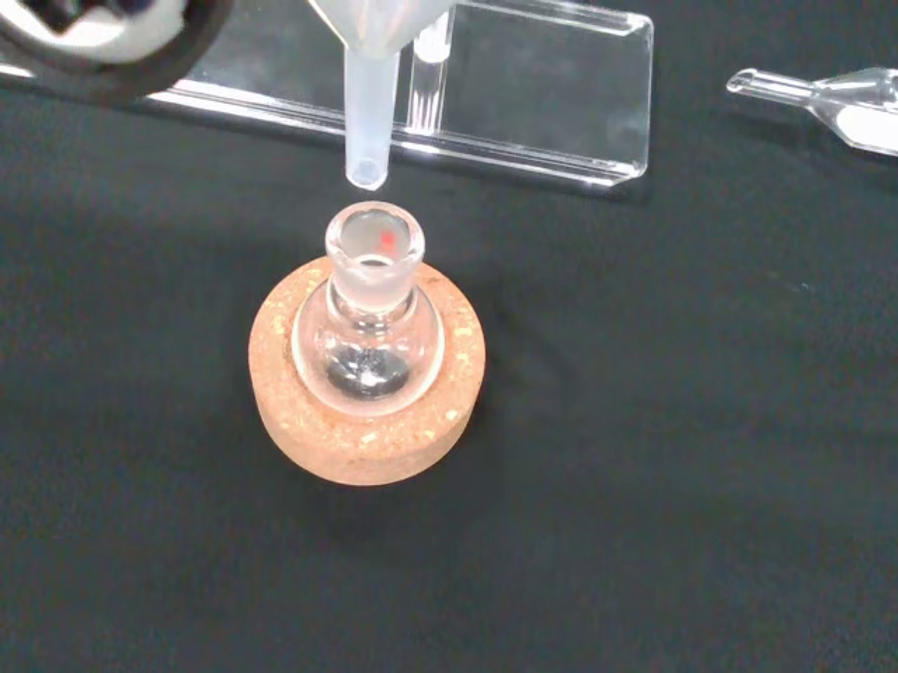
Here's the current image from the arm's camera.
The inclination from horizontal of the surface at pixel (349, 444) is 6 deg.
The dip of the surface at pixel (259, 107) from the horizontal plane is 0 deg.
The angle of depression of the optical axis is 62 deg.
